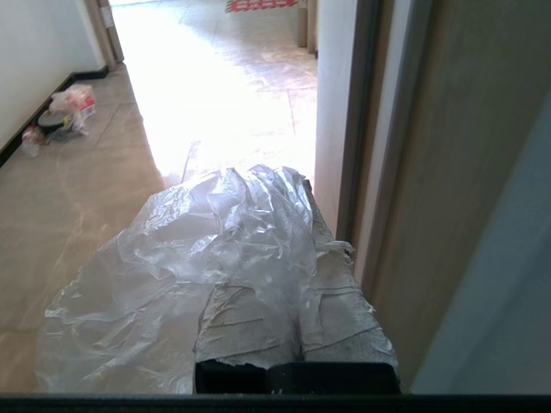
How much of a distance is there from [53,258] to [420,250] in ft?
3.369

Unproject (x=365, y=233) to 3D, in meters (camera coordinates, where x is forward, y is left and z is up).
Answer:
(0.332, -0.077, -0.023)

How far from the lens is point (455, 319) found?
0.392 meters

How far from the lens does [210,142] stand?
1429 mm

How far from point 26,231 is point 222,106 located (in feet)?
3.092

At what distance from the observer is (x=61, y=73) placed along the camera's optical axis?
6.104 feet

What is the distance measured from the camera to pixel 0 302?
89.3 centimetres

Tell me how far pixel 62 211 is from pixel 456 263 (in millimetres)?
1189

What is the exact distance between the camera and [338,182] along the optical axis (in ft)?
1.202

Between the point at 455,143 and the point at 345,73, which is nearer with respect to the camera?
the point at 455,143

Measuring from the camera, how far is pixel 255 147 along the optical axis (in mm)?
1392

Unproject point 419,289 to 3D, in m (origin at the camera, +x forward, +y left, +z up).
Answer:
(0.344, -0.128, -0.074)

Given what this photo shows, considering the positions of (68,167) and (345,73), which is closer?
(345,73)

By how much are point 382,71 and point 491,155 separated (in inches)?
3.49

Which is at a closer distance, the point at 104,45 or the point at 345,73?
the point at 345,73

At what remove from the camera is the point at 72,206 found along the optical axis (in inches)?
46.24

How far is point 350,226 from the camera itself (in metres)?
0.382
